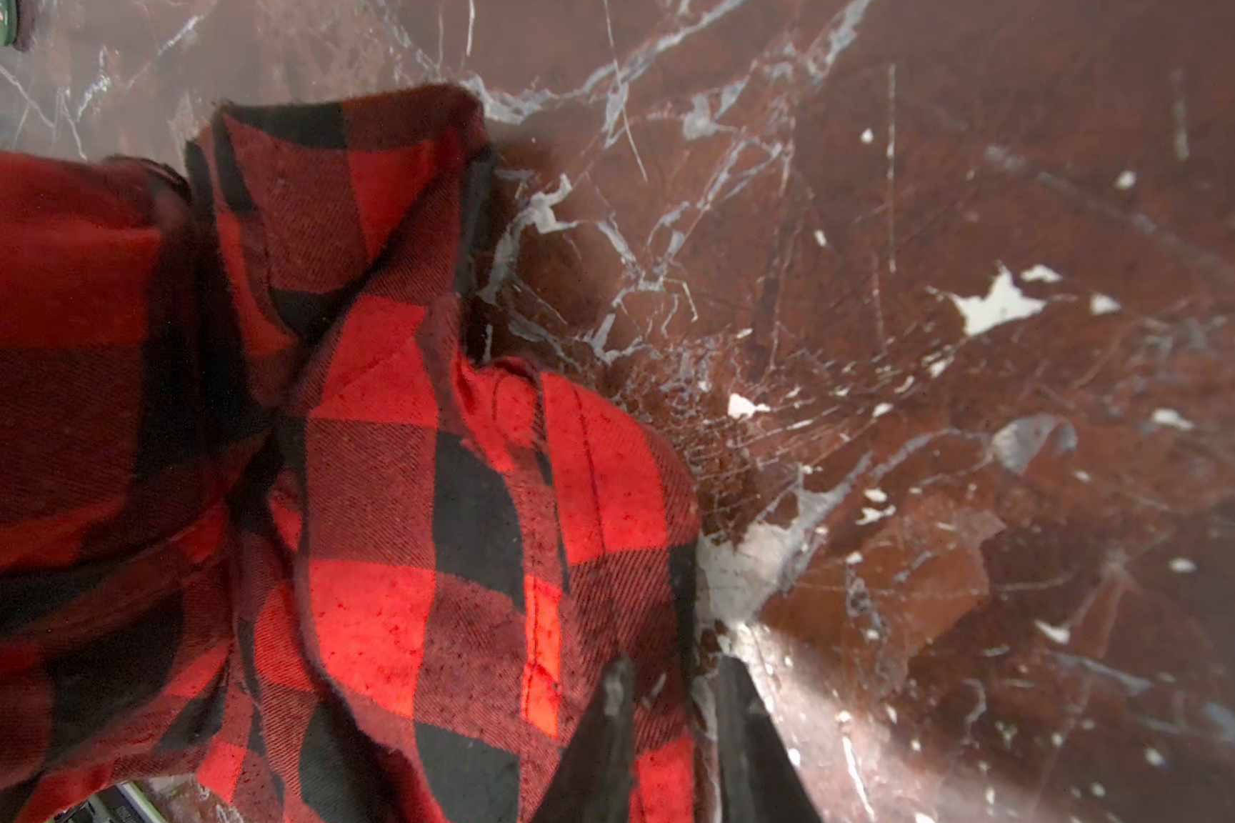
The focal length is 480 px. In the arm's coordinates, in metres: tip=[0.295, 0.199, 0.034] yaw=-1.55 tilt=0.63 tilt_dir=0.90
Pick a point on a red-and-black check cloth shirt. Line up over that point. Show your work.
Red-and-black check cloth shirt: pixel (345, 544)
Going straight down, the gripper lands at: (681, 657)
Error right in the image ≈ -0.101 m
Error up in the image ≈ 0.010 m
Image right, in the arm's axes = (cos(yaw), sin(yaw)) = (cos(-1.55), sin(-1.55)) = (0.021, -1.000)
Image up, in the arm's axes = (-sin(yaw), cos(yaw)) = (1.000, 0.021)
Move = error right · image right + error up · image up = -0.101 · (0.021, -1.000) + 0.010 · (1.000, 0.021) = (0.008, 0.101) m
New position = tip + move = (0.295, 0.199) + (0.008, 0.101) = (0.303, 0.300) m
Distance to move = √(0.008² + 0.101²) = 0.101 m
Already lined up (within 0.02 m)? 0.101 ≥ 0.02, so no
